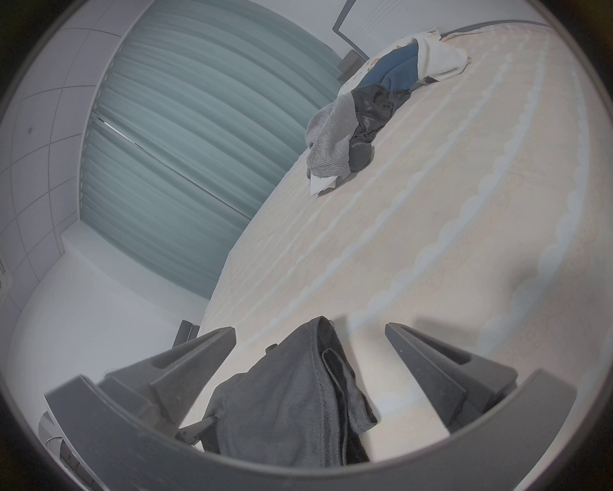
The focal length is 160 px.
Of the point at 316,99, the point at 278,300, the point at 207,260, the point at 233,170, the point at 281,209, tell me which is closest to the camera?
the point at 278,300

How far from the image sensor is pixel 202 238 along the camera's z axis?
1.708 meters

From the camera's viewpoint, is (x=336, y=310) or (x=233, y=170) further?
(x=233, y=170)

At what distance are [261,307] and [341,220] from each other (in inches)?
9.08

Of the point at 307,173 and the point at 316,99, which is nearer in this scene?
the point at 307,173

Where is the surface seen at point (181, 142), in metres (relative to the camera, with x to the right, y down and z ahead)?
(-1.131, -0.935, 1.127)

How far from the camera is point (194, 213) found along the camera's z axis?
152.9 centimetres

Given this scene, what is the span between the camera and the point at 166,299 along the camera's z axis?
1.822 m

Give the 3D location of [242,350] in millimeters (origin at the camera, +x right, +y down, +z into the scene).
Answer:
(-130, 211, 290)

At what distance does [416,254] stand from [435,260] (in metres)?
0.018

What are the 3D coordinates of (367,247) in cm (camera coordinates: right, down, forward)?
(6.9, 0.2, 18.0)

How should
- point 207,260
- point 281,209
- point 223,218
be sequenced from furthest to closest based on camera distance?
point 207,260, point 223,218, point 281,209

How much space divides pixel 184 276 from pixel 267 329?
2.424 metres

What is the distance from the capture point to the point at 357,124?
0.290m

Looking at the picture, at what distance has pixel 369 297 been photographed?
14.6cm

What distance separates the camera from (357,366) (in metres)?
0.116

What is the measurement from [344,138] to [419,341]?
314mm

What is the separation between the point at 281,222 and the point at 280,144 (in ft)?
3.673

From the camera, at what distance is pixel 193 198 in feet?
4.724

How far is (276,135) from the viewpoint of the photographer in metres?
1.242

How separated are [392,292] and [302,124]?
1.524 metres

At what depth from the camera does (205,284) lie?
2.117 metres

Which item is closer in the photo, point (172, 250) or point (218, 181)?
point (218, 181)
